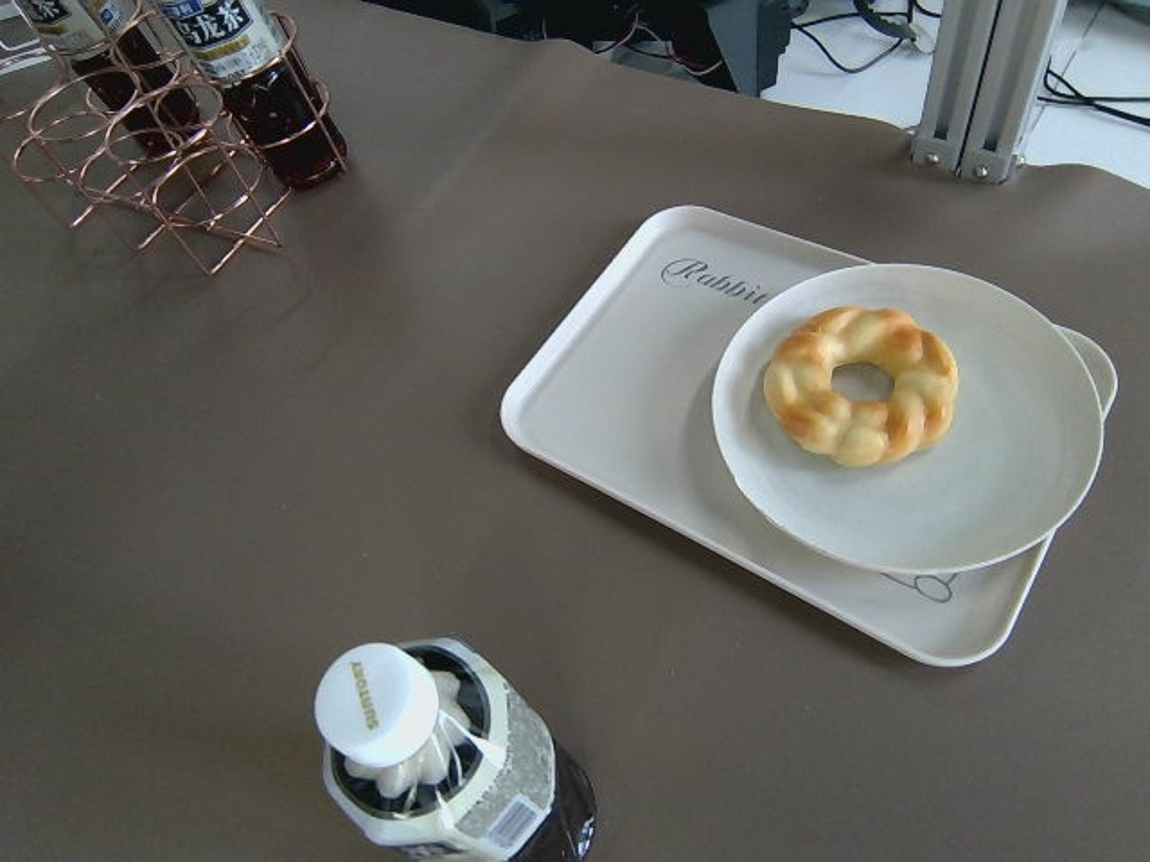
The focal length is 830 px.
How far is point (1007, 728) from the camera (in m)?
0.39
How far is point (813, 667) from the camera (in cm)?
41.7
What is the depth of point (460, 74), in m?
0.74
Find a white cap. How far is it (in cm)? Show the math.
Location: (378, 699)
Opposite edges: (326, 671), (428, 739)
Apparent span = sqrt((428 - 326)**2 + (739 - 671)**2) = 123 px
Actual span ~ 3.4 cm
Depth = focal length * actual span / apparent span = 830 * 3.4 / 123 = 22.9 cm
